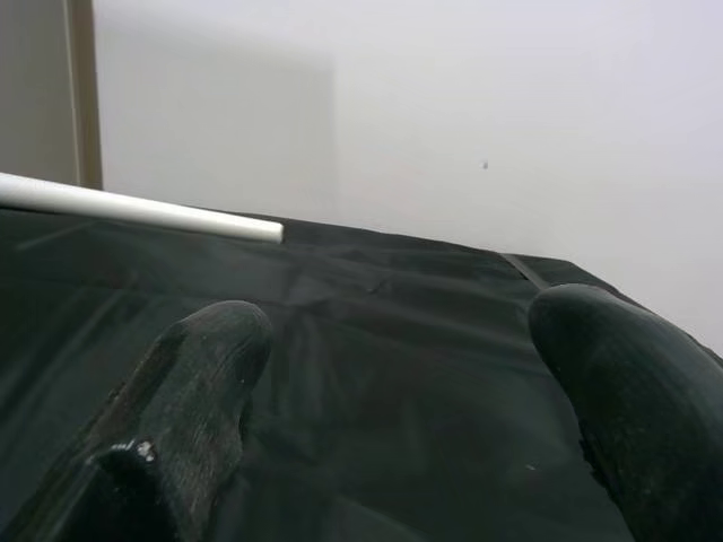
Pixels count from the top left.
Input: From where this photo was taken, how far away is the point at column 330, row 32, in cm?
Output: 57.9 cm
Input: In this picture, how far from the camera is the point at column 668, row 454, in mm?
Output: 61 mm
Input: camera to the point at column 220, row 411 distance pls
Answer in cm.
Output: 7.1 cm
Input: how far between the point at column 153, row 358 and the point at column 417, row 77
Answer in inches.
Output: 23.4 in
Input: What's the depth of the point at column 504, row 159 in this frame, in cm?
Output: 63.1 cm
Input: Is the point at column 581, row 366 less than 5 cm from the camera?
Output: no
